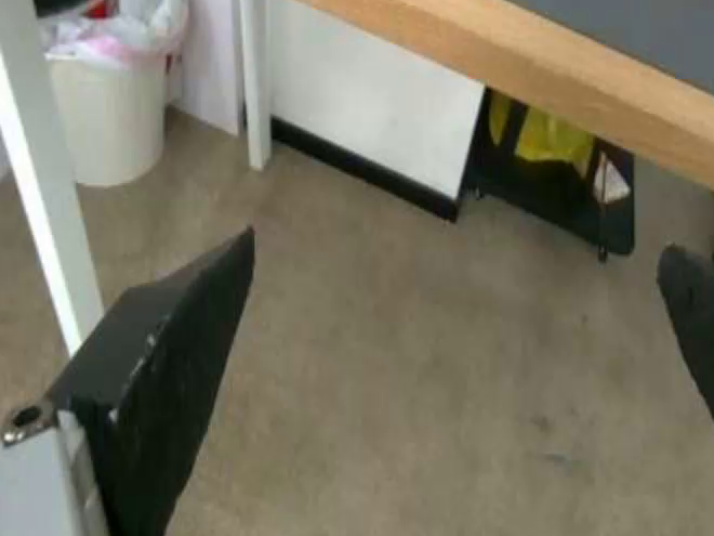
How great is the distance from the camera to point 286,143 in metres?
1.339

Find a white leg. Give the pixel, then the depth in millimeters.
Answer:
[15,109], 524 millimeters

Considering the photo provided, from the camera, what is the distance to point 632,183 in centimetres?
131.1

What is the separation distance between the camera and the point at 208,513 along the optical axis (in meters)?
0.884

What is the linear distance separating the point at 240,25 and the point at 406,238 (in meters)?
0.505

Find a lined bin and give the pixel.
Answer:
[106,100]

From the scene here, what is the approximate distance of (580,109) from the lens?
0.886ft

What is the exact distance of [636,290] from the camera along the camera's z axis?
1234 millimetres

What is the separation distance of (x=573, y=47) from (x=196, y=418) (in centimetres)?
25.2

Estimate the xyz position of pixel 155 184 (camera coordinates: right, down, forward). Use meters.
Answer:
(-0.443, -0.140, 1.218)

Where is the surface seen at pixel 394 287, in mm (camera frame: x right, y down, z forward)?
(86, 31, 1158)

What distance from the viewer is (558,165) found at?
135.7 centimetres

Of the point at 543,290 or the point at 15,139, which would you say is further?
the point at 543,290

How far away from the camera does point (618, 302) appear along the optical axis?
121.0 centimetres

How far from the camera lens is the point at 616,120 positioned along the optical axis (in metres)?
0.265

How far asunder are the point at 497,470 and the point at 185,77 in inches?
38.21

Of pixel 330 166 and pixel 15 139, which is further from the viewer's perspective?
pixel 330 166

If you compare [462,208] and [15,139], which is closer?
[15,139]

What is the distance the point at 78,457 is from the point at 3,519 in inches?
0.40
